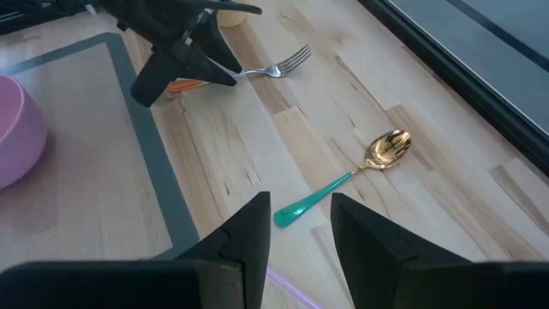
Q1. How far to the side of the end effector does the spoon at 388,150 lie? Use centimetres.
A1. Right by 11.0 centimetres

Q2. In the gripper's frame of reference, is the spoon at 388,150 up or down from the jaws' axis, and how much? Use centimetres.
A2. Down by 4.3 centimetres

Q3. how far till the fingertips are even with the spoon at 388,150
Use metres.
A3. 0.185 metres

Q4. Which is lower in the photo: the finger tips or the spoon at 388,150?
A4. The finger tips

